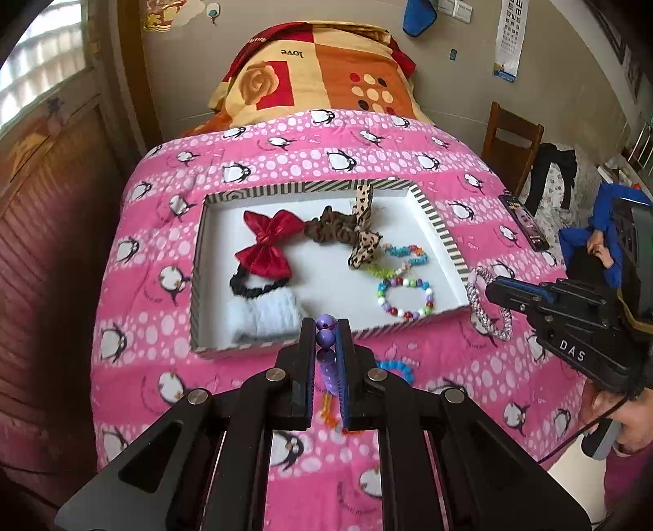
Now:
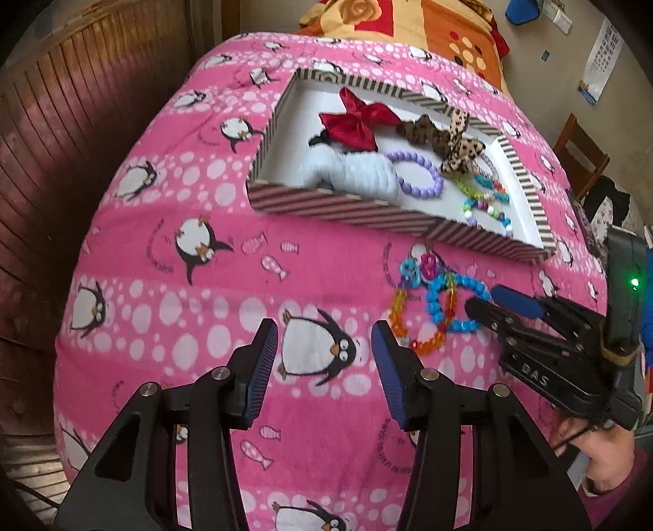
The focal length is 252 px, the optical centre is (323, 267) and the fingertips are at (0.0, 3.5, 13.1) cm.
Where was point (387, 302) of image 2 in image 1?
[317, 405]
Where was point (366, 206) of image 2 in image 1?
[279, 346]
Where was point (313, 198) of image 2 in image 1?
[240, 350]
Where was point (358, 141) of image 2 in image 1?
[268, 268]
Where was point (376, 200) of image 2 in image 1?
[285, 341]
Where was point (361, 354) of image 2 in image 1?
[308, 445]
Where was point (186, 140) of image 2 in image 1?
[137, 299]
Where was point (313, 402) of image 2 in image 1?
[284, 481]
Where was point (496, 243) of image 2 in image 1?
[409, 323]
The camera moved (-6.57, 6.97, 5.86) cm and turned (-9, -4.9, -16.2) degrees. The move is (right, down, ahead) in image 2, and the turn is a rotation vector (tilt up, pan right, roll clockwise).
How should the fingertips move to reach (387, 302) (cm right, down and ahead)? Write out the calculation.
In image 1: (317, 405)
Lens distortion: too large to triangulate
Estimated depth ≈ 18.3 cm
Right of the camera ≈ 4.8 cm
Down from the camera ≈ 2.6 cm
Offset = (right, down, depth) - fingertips = (4.8, 2.6, 18.3) - (0.0, 3.5, 13.1) = (4.8, -0.9, 5.2) cm
Would closing now pinch that exact spot? no
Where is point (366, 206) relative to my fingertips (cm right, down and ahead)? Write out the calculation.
In image 1: (279, 346)
Lens distortion: small
With the camera's turn undone = (279, 346) rotated by (9, 4.9, 16.2) degrees = (288, 292)
Parallax in y = 292 - 206 = 86 px
Pixels from centre = 292 - 267 = 25 px
Depth = (focal length * move down - pixels from centre * move ahead) / parallax = (252 * 6.97 - 25 * 5.86) / 86 = (1756.44 - 146.5) / 86 = 1609.94 / 86 = 18.7 cm
Right of the camera = (x - centre x) * depth / focal length = (366 - 323) * 18.7 / 252 = 3.2 cm
Down from the camera = (y - centre y) * depth / focal length = (206 - 267) * 18.7 / 252 = -4.5 cm
Offset = (right, down, depth) - fingertips = (3.2, -4.5, 18.7) - (0.0, 3.5, 13.1) = (3.2, -8.0, 5.6) cm
Would closing now pinch that exact spot? no
